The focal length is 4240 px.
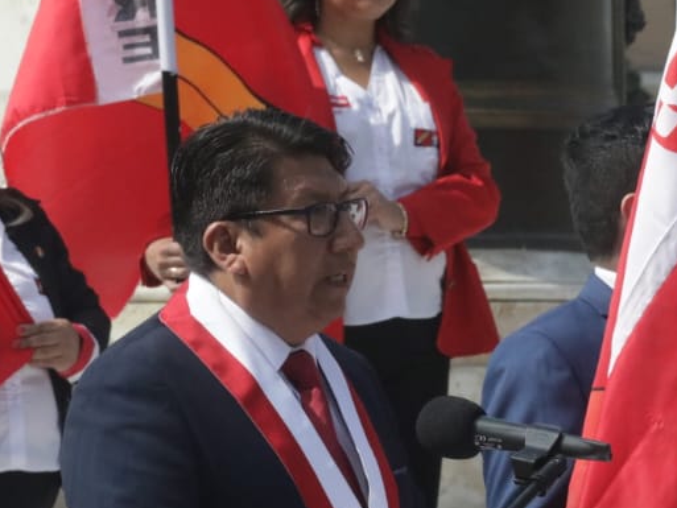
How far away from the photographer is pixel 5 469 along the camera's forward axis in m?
8.51

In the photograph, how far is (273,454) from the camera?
5660 mm

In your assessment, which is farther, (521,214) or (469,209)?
(521,214)

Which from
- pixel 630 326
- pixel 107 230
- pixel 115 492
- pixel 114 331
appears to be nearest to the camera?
pixel 115 492

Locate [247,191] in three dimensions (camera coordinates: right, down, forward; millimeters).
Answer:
(-123, -84, 5747)

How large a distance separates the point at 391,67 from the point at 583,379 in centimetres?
336

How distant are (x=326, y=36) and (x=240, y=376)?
4.31m

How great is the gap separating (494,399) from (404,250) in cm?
348

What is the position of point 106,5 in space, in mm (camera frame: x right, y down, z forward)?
(-521, -557, 9544)

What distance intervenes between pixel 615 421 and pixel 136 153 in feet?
10.1

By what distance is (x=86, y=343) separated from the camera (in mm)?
8579

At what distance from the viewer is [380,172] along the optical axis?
10.0m

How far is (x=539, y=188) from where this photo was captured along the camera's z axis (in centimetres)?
1357

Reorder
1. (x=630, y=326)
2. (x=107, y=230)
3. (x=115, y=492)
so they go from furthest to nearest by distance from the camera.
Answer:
(x=107, y=230)
(x=630, y=326)
(x=115, y=492)

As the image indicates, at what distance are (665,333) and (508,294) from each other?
6.35 metres

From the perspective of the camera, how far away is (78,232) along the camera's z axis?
951cm

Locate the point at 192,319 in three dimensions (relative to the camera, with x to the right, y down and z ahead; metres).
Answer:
(-0.20, 0.09, 5.79)

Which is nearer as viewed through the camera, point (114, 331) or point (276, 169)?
point (276, 169)

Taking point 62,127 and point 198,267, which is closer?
point 198,267

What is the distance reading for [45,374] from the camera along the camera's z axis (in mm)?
8619

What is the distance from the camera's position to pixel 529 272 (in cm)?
1320

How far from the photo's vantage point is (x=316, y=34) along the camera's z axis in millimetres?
9978

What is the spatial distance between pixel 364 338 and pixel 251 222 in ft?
14.1
